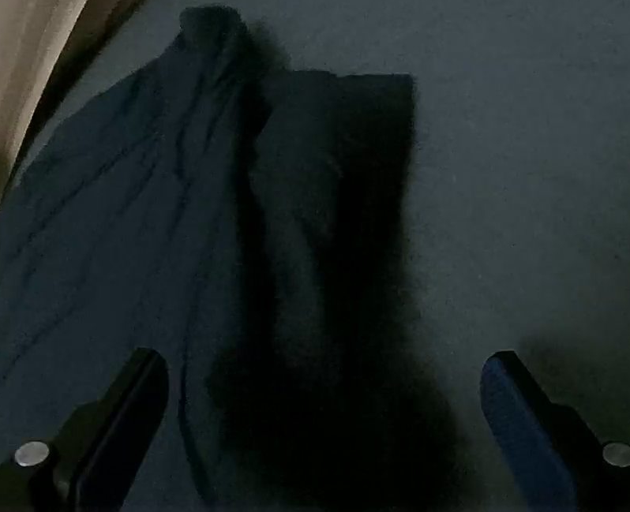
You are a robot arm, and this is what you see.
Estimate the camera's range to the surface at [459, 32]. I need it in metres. The camera is 0.164 m from the surface at [459, 32].
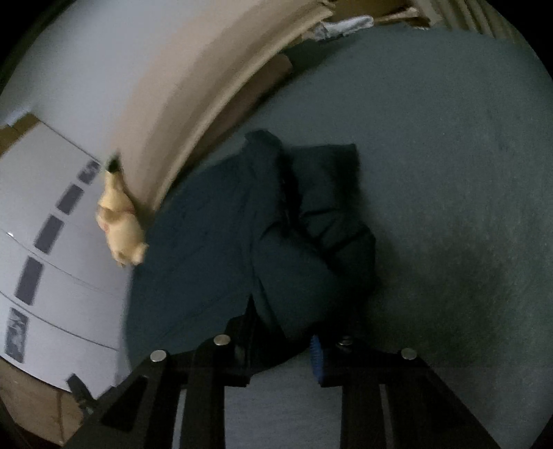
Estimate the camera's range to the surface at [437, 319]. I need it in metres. The camera is 0.094 m from the surface at [437, 319].
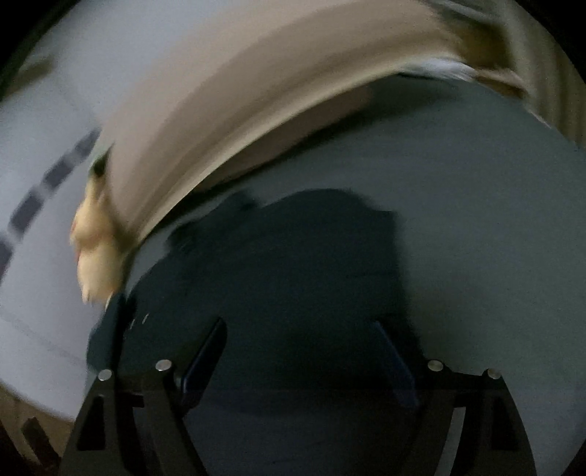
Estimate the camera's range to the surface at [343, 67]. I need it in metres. The camera is 0.273 m from the surface at [343, 67].
